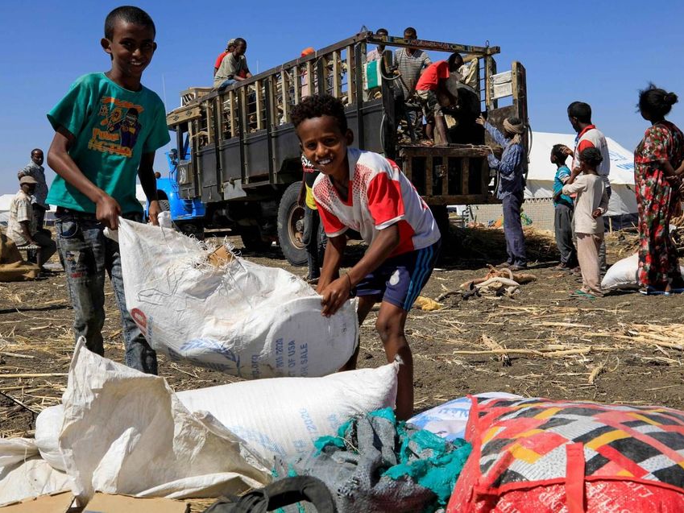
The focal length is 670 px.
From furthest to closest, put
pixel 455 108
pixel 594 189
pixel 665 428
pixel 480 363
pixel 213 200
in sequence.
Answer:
pixel 213 200 > pixel 455 108 > pixel 594 189 > pixel 480 363 > pixel 665 428

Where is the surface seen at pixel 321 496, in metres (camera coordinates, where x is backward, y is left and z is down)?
(-1.81, 0.06, 0.65)

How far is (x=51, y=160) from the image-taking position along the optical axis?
2.74m

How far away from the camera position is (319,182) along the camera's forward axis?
9.60 ft

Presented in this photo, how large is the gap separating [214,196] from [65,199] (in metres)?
8.84

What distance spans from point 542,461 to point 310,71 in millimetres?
7657

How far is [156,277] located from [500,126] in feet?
26.5

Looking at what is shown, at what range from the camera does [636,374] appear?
157 inches

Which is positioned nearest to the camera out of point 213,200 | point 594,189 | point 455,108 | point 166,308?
point 166,308

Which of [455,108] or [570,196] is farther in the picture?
[455,108]

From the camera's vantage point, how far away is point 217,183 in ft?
37.4

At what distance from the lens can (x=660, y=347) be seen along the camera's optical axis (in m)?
4.55

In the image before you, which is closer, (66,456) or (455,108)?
(66,456)

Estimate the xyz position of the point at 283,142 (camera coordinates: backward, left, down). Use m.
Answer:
(-9.39, 0.83, -1.60)

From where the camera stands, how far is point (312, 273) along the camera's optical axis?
7751mm

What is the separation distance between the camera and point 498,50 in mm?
9913

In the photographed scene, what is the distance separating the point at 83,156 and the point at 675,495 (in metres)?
2.50

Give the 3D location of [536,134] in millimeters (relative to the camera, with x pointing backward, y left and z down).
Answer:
(-26371, -7576, -4754)

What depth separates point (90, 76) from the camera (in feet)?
9.30

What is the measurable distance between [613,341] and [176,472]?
3.67 meters

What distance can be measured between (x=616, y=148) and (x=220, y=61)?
18.9 m

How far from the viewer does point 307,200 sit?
7.03m

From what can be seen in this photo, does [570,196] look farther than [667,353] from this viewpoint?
Yes
